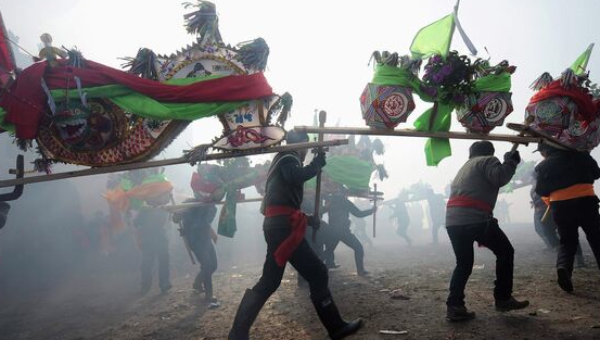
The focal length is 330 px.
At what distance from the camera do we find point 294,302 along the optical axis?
586 centimetres

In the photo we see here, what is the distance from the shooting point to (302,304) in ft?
18.5

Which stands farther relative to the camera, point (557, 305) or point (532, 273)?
point (532, 273)

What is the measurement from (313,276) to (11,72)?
13.9 feet

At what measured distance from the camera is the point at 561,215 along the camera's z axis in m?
4.62

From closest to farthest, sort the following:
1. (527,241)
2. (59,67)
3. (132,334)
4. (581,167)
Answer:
(59,67)
(581,167)
(132,334)
(527,241)

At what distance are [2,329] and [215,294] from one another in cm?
445

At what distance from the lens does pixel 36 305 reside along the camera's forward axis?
9.68 meters

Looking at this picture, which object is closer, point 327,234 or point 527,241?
point 327,234

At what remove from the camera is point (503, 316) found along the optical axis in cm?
375

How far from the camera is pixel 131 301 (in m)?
8.68

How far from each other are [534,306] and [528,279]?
5.94 ft

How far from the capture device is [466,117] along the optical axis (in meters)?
4.33

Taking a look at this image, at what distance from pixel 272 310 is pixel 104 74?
13.8ft

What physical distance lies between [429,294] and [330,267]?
3.86 metres

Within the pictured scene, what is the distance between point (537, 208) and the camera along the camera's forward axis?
27.4ft

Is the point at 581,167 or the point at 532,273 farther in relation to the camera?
the point at 532,273

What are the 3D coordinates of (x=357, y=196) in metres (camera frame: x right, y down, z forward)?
(1.78, 0.81, 10.20)

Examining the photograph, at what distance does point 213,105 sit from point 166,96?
1.68ft

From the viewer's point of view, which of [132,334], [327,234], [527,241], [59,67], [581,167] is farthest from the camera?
[527,241]

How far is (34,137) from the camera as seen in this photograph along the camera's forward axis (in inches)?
147

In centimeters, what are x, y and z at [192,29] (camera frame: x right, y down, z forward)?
(-129, -168, 402)

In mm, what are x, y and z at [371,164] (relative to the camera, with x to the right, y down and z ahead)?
(2316, -171, 10671)
